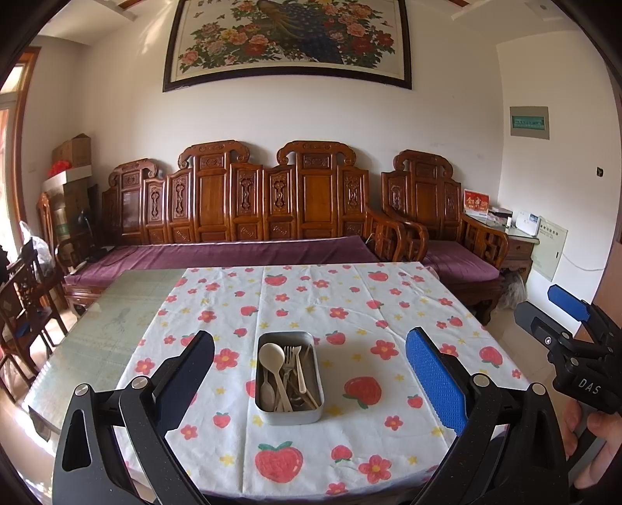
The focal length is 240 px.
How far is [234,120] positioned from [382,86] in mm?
1060

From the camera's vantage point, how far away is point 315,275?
88.7cm

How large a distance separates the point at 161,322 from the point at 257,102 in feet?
4.716

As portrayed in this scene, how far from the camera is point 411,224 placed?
112.9cm

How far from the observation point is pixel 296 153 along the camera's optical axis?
1.434 metres

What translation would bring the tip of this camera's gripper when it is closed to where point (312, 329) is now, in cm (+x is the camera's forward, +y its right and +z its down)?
(48.3, 0.5, 13.8)

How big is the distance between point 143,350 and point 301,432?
452 mm

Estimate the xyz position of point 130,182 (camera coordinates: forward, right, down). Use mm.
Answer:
(1355, -1373, -624)

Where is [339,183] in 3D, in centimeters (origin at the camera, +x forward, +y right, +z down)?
(150.3, 19.0, -53.4)

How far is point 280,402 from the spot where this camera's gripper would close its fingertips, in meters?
0.359

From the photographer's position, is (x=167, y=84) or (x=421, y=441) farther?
(x=167, y=84)

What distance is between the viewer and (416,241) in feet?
3.866

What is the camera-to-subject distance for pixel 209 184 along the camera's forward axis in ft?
4.721

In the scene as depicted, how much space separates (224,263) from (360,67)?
1.579m

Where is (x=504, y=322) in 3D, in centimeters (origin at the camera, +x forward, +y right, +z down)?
(133.3, 146.3, 43.7)

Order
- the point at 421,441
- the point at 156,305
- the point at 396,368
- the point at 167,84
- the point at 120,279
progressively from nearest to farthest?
1. the point at 421,441
2. the point at 396,368
3. the point at 156,305
4. the point at 120,279
5. the point at 167,84

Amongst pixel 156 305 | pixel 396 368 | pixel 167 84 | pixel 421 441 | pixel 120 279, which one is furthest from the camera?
pixel 167 84

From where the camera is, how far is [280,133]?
4.626 feet

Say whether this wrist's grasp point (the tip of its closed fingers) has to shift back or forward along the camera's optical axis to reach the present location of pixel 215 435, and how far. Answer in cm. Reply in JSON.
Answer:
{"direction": "forward", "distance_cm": 19.5}

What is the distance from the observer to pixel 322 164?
1472mm

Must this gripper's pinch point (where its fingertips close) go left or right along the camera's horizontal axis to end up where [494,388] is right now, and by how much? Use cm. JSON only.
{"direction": "right", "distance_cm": 6.5}

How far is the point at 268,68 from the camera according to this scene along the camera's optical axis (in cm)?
118.1

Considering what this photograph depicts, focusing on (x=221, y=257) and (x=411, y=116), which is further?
(x=411, y=116)

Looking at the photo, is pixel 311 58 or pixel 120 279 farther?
pixel 311 58

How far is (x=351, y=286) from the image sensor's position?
82.1 cm

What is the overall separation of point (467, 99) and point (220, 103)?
1938 mm

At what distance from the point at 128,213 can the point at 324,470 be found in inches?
76.97
